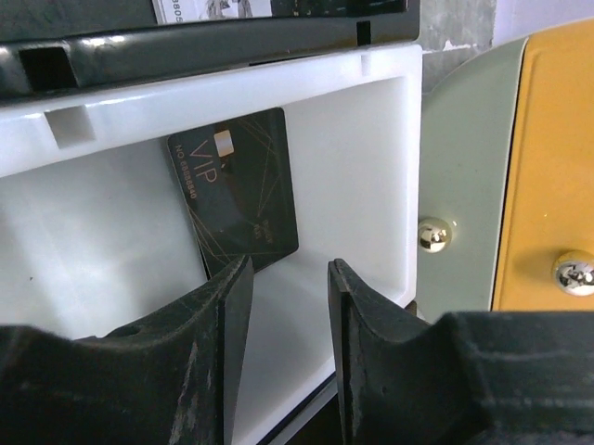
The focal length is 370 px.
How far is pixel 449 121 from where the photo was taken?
0.667 ft

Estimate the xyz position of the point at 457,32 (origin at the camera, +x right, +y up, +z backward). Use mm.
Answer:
(130, 159, -306)

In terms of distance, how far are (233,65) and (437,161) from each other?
6.41 inches

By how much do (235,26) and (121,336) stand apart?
2.85 inches

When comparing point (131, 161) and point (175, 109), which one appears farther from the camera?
point (131, 161)

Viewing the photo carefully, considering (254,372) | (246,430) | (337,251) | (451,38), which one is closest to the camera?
(246,430)

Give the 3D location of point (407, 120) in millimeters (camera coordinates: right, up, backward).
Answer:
(41, 39, -144)

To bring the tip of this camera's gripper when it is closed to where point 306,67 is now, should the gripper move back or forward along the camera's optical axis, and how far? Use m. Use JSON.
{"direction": "back", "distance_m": 0.048}

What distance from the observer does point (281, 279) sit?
0.658 feet

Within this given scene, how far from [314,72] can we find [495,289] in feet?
0.625

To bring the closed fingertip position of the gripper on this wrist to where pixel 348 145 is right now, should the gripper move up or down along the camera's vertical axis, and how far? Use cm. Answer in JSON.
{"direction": "up", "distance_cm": 5.1}

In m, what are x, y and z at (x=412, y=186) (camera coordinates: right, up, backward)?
(0.047, 0.014, -0.158)

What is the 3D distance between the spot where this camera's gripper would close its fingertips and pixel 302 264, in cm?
6.1

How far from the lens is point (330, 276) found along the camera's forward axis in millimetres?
128

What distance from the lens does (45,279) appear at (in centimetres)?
13.7

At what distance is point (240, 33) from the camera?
3.40 inches

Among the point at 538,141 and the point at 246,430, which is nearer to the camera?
the point at 246,430

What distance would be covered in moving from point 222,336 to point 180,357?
33mm

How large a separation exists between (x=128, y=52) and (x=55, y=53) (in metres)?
0.013

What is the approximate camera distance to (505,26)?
1.181ft

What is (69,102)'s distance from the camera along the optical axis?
6.6 cm

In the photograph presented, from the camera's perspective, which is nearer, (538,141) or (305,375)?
(305,375)

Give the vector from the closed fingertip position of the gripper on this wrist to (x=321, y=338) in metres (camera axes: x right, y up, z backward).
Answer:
(0.011, -0.034, -0.008)

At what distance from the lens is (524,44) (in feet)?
0.547

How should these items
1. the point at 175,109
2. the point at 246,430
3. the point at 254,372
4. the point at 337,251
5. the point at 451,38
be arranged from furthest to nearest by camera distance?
1. the point at 451,38
2. the point at 337,251
3. the point at 254,372
4. the point at 246,430
5. the point at 175,109

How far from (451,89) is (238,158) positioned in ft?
0.393

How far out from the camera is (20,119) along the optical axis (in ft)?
0.201
